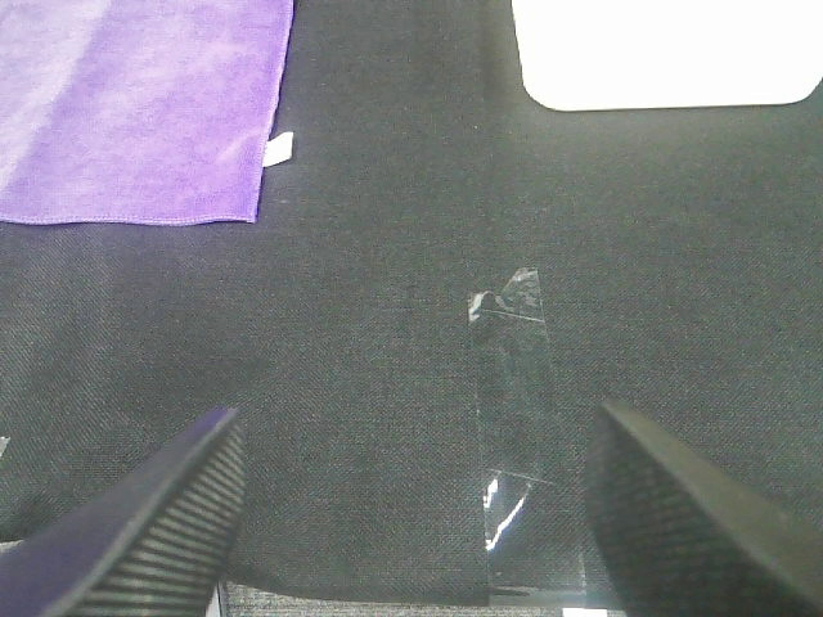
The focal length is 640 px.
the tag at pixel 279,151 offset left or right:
8.4cm left
